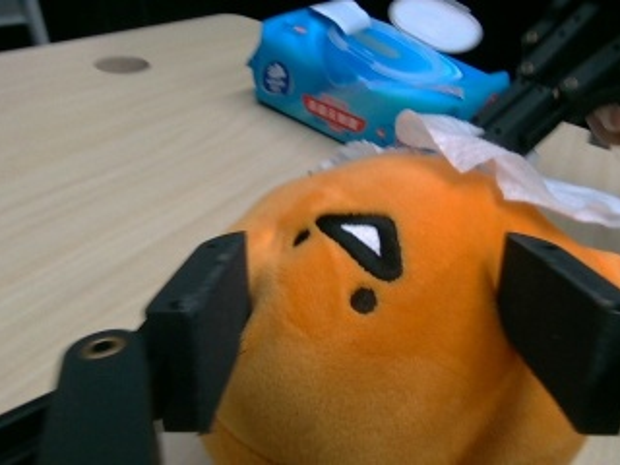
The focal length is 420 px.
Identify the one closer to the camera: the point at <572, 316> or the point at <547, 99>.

the point at <572, 316>

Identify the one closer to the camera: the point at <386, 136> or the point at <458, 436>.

the point at <458, 436>

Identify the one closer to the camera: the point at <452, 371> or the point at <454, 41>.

the point at <452, 371>

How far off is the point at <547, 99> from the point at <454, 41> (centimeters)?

about 22.6 cm

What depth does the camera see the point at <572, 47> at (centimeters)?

about 18.6 cm

